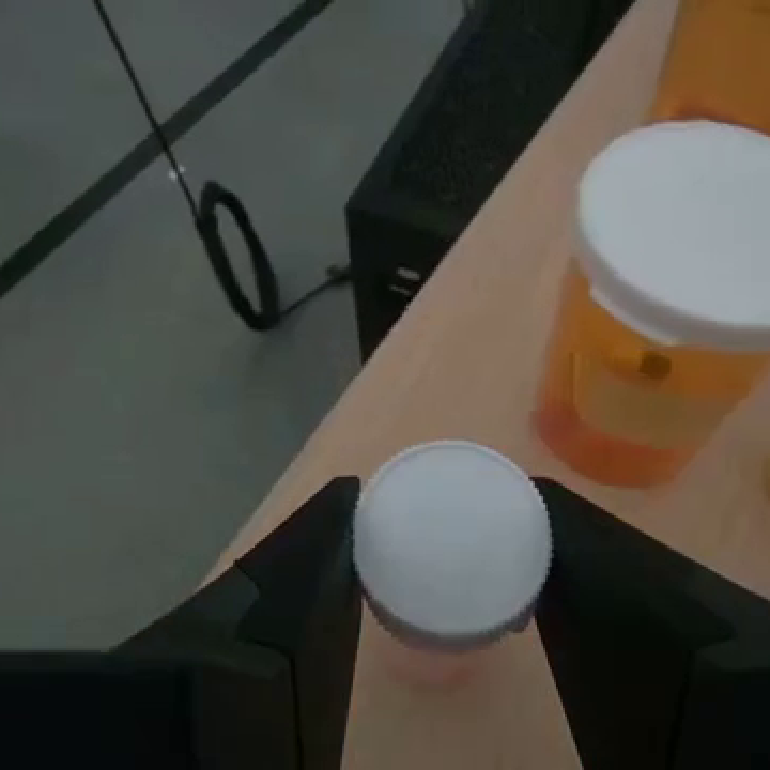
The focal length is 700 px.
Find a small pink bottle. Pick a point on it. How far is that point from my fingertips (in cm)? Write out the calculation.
Where the fingertips would meet: at (444, 512), depth ≈ 11.0 cm
Small pink bottle: at (452, 548), depth ≈ 8.6 cm
Forward = object depth - fingertip depth = 8.6 - 11.0 = -2.4 cm
Right of the fingertips ≈ -0.1 cm
Down from the fingertips ≈ 0.0 cm
Distance = √(forward² + right² + down²) = √((-2.4)² + (-0.1)² + 0.0²) = 2.4 cm
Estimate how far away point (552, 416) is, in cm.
14.8
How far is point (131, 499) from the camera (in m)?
1.144
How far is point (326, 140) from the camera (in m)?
1.558
